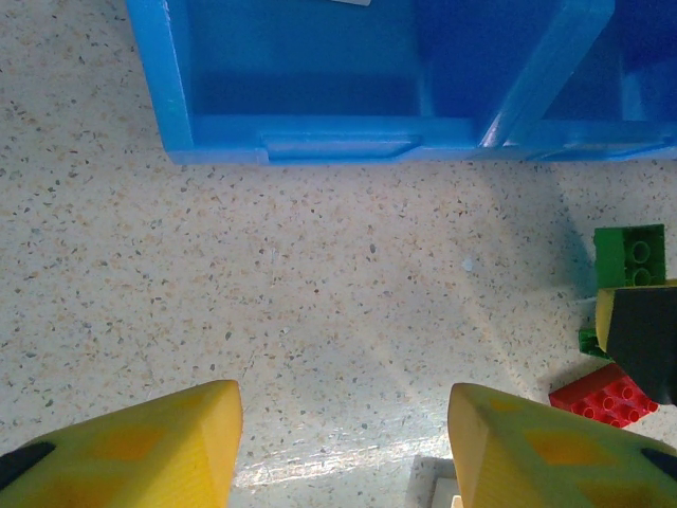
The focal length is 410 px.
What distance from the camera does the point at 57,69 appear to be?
7.99 inches

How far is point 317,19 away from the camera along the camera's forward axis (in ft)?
0.76

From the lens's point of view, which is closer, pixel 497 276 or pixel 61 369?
pixel 61 369

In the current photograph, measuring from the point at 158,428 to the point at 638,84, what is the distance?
0.35 metres

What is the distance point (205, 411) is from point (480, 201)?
0.745ft

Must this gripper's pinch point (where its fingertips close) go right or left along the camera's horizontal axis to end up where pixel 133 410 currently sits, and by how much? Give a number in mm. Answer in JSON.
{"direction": "left", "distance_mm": 39}

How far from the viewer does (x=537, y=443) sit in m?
0.07

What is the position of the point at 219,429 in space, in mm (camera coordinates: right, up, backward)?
(-23, -34, -79)

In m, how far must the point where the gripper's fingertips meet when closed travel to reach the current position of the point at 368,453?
0.17

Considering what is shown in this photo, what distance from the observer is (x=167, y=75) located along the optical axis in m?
0.14

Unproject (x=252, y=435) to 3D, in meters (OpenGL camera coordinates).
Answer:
(-0.048, -0.101, -0.228)

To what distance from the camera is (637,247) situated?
0.25m

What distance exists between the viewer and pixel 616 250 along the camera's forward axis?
0.25 m

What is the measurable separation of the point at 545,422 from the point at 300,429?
18.8 cm

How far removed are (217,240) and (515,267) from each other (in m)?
0.19

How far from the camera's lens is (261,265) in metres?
0.23

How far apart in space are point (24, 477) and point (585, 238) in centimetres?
31.2

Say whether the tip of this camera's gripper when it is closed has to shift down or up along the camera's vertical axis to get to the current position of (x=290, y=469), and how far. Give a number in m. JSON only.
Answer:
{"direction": "down", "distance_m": 0.088}

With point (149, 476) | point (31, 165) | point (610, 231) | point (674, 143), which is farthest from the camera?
point (610, 231)

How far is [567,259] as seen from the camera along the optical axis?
0.28m

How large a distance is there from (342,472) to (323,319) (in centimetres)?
9.2

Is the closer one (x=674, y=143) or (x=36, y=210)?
(x=36, y=210)

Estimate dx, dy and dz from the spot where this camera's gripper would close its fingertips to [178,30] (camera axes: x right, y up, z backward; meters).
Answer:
(-0.058, 0.113, -0.050)

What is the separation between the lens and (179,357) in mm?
218

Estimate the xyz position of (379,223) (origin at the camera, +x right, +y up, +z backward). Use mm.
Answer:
(24, 18, -244)

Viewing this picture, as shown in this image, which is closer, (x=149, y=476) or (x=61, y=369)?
(x=149, y=476)

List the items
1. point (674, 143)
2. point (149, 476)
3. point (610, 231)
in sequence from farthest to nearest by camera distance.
point (610, 231)
point (674, 143)
point (149, 476)
